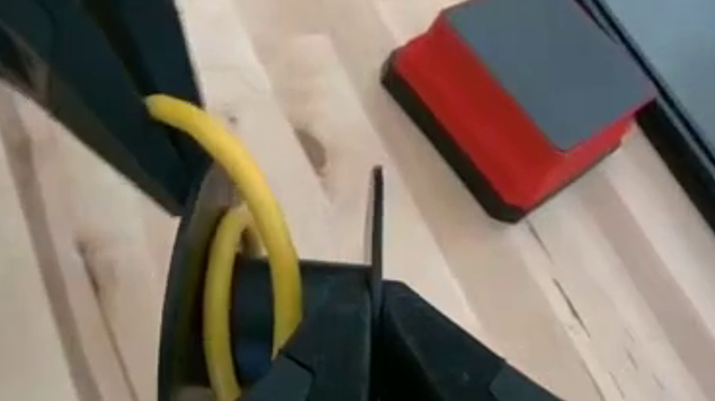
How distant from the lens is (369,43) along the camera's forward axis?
36.6cm

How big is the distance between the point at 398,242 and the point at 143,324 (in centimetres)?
12.6

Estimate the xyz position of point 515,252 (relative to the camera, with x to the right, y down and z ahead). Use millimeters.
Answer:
(81, 27, 332)

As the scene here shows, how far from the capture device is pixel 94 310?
24.3 centimetres

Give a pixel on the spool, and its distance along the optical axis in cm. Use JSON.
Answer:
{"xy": [197, 291], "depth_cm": 10.9}

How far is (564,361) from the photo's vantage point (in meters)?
0.311

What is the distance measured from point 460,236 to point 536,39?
0.358 ft

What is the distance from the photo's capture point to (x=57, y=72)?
110mm

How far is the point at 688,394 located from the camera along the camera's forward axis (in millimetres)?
328

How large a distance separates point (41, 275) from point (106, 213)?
0.037 m

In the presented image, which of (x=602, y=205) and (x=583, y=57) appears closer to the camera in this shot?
(x=583, y=57)

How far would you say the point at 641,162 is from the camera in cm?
40.1

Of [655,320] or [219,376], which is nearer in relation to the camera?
[219,376]

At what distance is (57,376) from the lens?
227mm

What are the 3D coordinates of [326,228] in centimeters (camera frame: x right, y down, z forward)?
(-1.5, 1.3, 29.8)

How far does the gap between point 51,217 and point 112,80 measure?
0.163 meters

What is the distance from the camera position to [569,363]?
1.024ft

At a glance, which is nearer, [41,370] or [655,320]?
[41,370]
